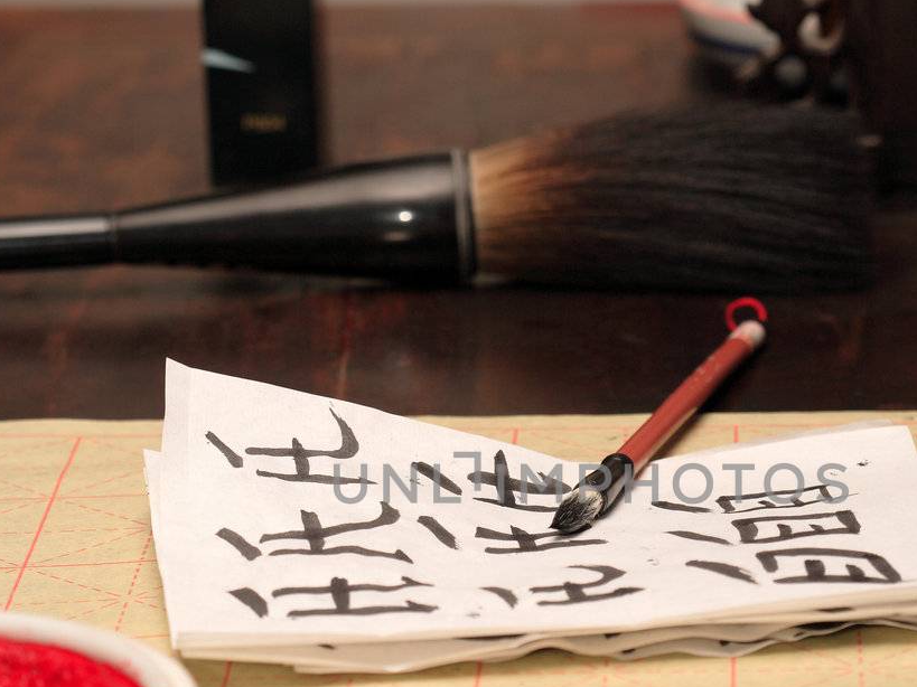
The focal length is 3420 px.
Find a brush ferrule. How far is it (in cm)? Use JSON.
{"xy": [323, 224], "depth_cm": 115.5}
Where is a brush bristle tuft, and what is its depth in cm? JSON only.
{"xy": [682, 203], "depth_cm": 113.4}
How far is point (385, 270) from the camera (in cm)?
116.1
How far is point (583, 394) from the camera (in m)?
1.06
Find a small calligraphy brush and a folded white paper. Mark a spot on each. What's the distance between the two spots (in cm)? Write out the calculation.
Small calligraphy brush: at (663, 423), depth ≈ 99.0 cm
Folded white paper: at (498, 563), depth ≈ 90.7 cm
Offset in the image plane ≈ 6.0 cm
Depth offset = 99.0 - 90.7 = 8.3 cm
Total distance = √(offset in the image plane² + depth offset²) = √(6.0² + 8.3²) = 10.2 cm
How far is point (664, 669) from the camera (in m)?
0.87
